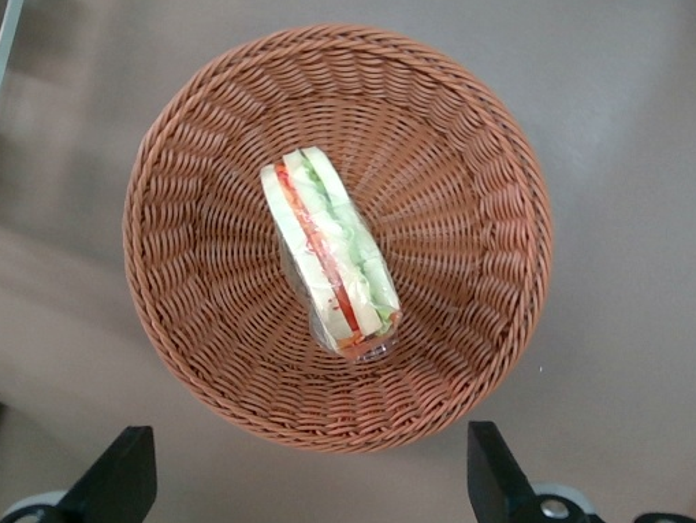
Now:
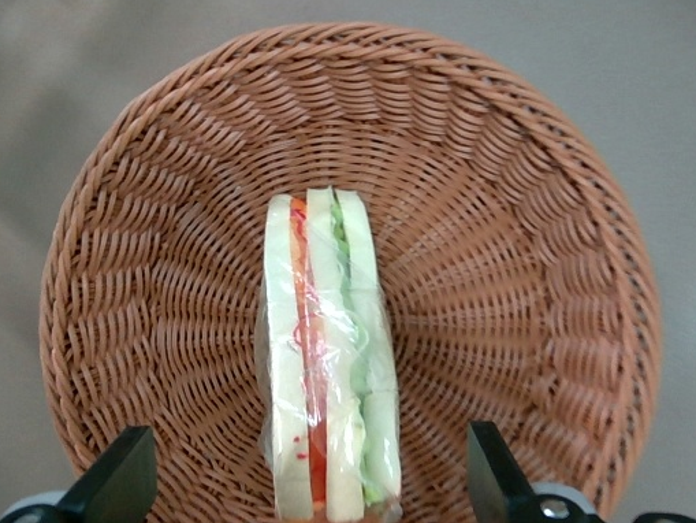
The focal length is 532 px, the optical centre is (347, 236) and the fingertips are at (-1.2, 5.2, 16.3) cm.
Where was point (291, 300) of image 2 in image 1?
[298, 227]
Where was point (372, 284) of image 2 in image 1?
[345, 200]
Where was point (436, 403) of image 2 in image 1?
[420, 270]
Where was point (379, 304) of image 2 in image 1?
[354, 210]
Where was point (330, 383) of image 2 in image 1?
[338, 264]
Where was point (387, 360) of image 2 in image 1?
[369, 240]
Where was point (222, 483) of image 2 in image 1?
[296, 378]
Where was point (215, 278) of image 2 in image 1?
[241, 240]
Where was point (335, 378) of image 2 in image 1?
[340, 260]
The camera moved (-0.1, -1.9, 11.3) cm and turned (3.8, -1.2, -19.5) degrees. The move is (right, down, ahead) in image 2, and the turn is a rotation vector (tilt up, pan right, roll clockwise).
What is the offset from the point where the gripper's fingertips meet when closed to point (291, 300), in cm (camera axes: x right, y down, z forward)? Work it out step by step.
Match in image 1: (298, 227)
Lens distortion: small
Without the rotation = (298, 227) rotated by (-3.8, 1.2, 19.5) degrees = (309, 248)
Disparity in y = 248 − 300 = -52 px
Pixels from centre = 248 − 236 = 12 px
Depth = (focal length × move down − pixels from centre × move ahead) ÷ disparity = (532 × (-1.9) − 12 × 11.3) ÷ (-52) = (-1010.8 − 135.6) ÷ (-52) = -1146.4 ÷ (-52) = 22.0 cm
Right of the camera = (x − centre x) × depth ÷ focal length = (291 − 347) × 22.0 ÷ 532 = -2.3 cm
Down from the camera = (y − centre y) × depth ÷ focal length = (300 − 236) × 22.0 ÷ 532 = 2.6 cm
From the fingertips = (right, down, depth) − fingertips = (-2.3, 2.6, 22.0) − (-1.2, 5.2, 16.3) = (-1.1, -2.6, 5.7) cm
Between the fingers? no
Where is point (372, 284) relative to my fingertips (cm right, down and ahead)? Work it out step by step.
Match in image 1: (345, 200)
Lens distortion: small
Without the rotation = (345, 200) rotated by (-3.8, 1.2, 19.5) degrees = (362, 238)
Disparity in y = 238 − 284 = -46 px
Pixels from centre = 238 − 236 = 2 px
Depth = (focal length × move down − pixels from centre × move ahead) ÷ disparity = (532 × (-1.9) − 2 × 11.3) ÷ (-46) = (-1010.8 − 22.6) ÷ (-46) = -1033.4 ÷ (-46) = 22.5 cm
Right of the camera = (x − centre x) × depth ÷ focal length = (372 − 347) × 22.5 ÷ 532 = 1.1 cm
Down from the camera = (y − centre y) × depth ÷ focal length = (284 − 236) × 22.5 ÷ 532 = 2.0 cm
From the fingertips = (right, down, depth) − fingertips = (1.1, 2.0, 22.5) − (-1.2, 5.2, 16.3) = (2.3, -3.2, 6.2) cm
Between the fingers? no
